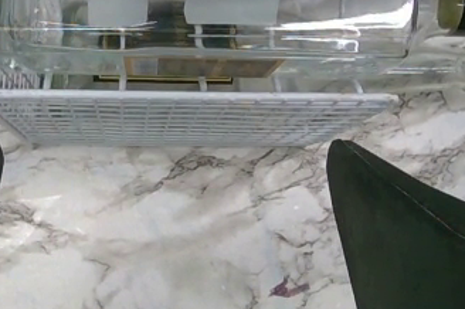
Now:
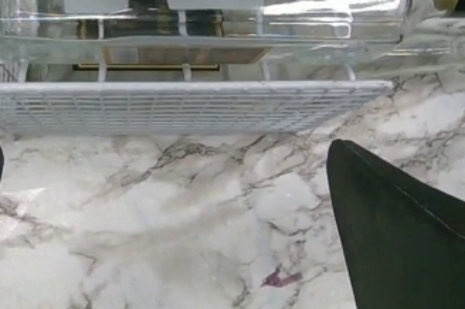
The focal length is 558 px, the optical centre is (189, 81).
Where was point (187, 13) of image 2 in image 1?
[203, 27]
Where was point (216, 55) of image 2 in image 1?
[230, 68]
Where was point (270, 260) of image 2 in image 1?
[278, 270]
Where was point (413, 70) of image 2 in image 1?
[418, 87]
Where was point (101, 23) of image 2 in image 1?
[122, 35]
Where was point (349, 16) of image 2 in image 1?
[357, 32]
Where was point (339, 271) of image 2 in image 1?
[345, 283]
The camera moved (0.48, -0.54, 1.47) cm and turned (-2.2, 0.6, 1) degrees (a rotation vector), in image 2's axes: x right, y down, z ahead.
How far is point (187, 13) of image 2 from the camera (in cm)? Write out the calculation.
Same point in image 1: (203, 27)
Lens distortion: small
Without the rotation = (203, 27) rotated by (2.2, -0.6, -1) degrees = (196, 5)
Disparity in x = 196 - 187 = 9 px, too small to triangulate
Depth ≈ 22.5 cm
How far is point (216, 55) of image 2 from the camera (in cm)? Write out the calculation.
Same point in image 1: (230, 68)
Lens distortion: small
Without the rotation = (230, 68) rotated by (2.2, -0.6, -1) degrees = (224, 46)
Disparity in y = 46 - 55 = -9 px, too small to triangulate
Depth ≈ 24.5 cm
